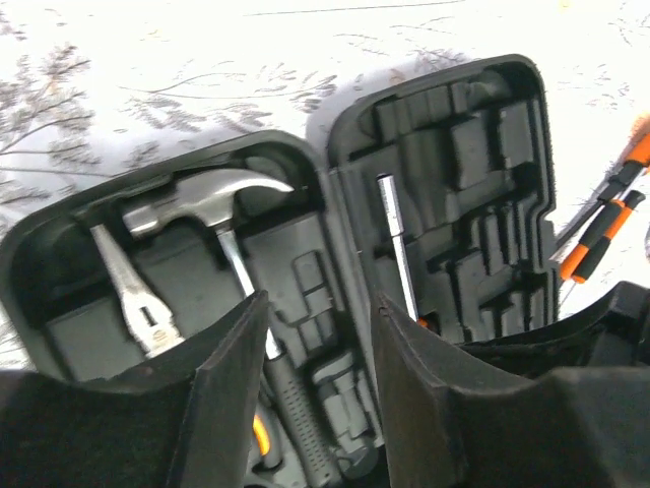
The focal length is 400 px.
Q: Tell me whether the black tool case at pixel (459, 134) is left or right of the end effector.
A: Right.
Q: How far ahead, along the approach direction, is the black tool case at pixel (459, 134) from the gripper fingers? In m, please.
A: 0.115 m.
